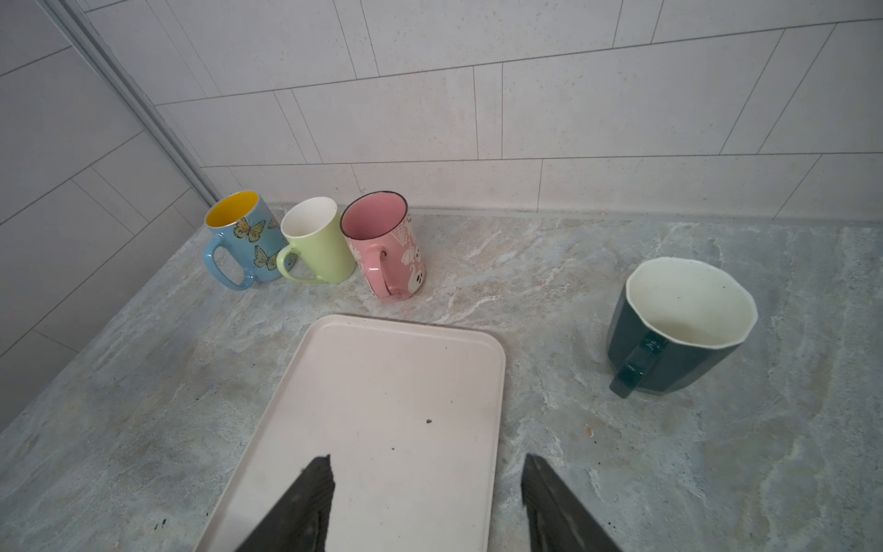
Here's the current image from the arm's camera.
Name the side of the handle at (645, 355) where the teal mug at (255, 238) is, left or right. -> Left
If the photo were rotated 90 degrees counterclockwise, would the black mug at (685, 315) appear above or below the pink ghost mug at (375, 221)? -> Above
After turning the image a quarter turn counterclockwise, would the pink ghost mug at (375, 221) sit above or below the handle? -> Below
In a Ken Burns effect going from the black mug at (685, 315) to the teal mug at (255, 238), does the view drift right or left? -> Left
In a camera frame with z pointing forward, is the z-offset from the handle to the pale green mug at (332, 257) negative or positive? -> Positive
